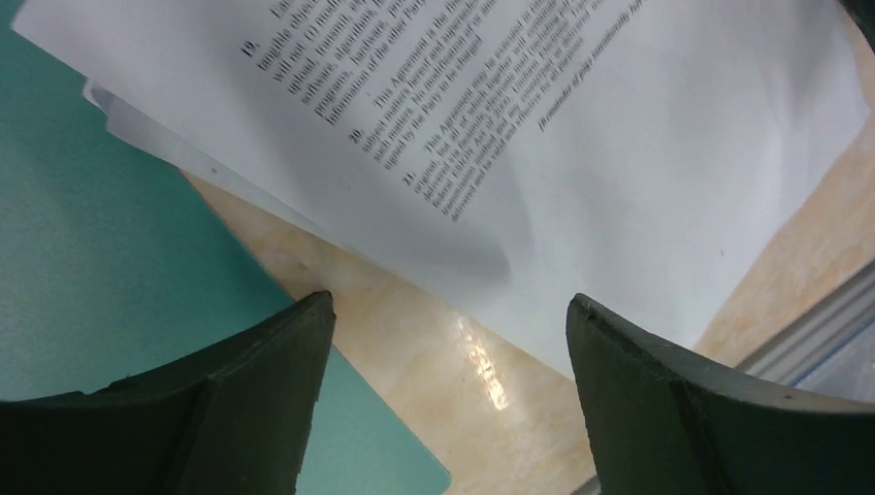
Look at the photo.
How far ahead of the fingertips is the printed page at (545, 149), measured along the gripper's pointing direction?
about 2.1 inches
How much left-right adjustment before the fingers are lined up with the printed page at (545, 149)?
1.5 inches right
